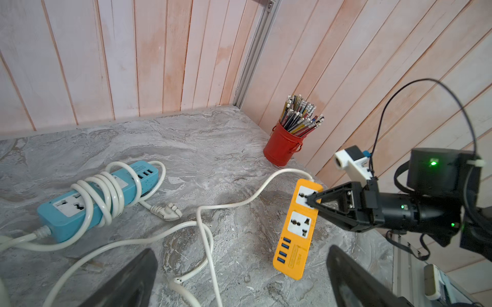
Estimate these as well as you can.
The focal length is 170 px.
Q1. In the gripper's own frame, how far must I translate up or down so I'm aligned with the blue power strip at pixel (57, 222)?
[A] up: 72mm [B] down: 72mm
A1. B

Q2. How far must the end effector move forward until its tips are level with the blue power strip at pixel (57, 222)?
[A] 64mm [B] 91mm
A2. B

